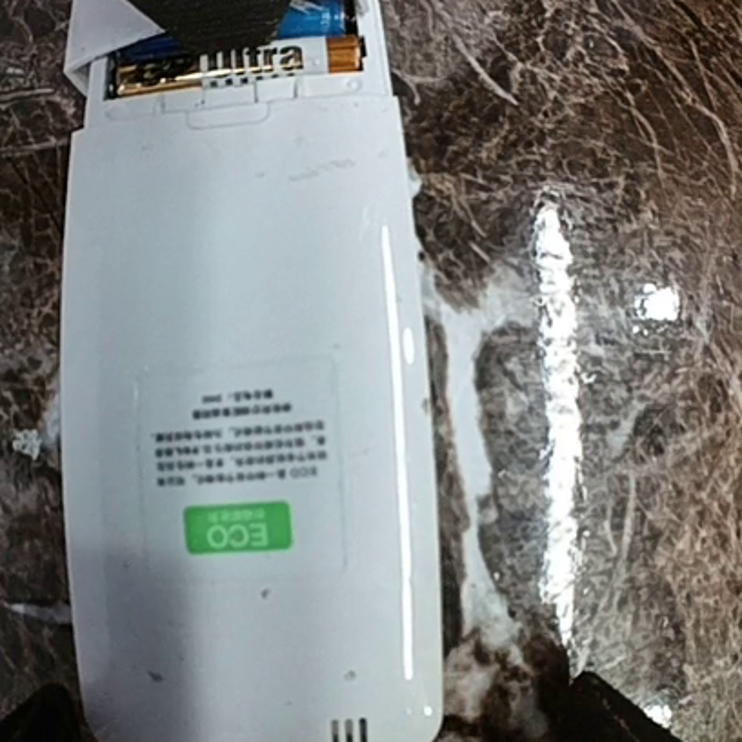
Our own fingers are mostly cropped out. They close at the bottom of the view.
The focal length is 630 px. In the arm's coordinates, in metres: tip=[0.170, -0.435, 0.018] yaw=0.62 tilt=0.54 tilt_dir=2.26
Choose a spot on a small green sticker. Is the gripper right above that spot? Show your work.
Small green sticker: at (251, 528)
Spot straight below the gripper: (321, 720)
Offset right in the picture ≈ -0.009 m
Offset up in the picture ≈ 0.034 m
Picture right, in the arm's axes = (cos(yaw), sin(yaw)) = (cos(0.62), sin(0.62)) = (0.814, 0.581)
Picture up, in the arm's axes = (-sin(yaw), cos(yaw)) = (-0.581, 0.814)
Move = offset right × picture right + offset up × picture up = -0.009 × (0.814, 0.581) + 0.034 × (-0.581, 0.814) = (-0.027, 0.022) m
New position = tip + move = (0.170, -0.435) + (-0.027, 0.022) = (0.143, -0.413) m
Distance to move = √((-0.027)² + 0.022²) = 0.035 m
Lined up (within 0.02 m)? 0.035 ≥ 0.02, so no
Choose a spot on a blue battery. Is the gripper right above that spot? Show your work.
Blue battery: at (315, 13)
Spot straight below the gripper: (321, 720)
Offset right in the picture ≈ 0.002 m
Offset up in the picture ≈ 0.119 m
Picture right, in the arm's axes = (cos(yaw), sin(yaw)) = (cos(0.62), sin(0.62)) = (0.814, 0.581)
Picture up, in the arm's axes = (-sin(yaw), cos(yaw)) = (-0.581, 0.814)
Move = offset right × picture right + offset up × picture up = 0.002 × (0.814, 0.581) + 0.119 × (-0.581, 0.814) = (-0.068, 0.098) m
New position = tip + move = (0.170, -0.435) + (-0.068, 0.098) = (0.102, -0.337) m
Distance to move = √((-0.068)² + 0.098²) = 0.119 m
Lined up (within 0.02 m)? 0.119 ≥ 0.02, so no
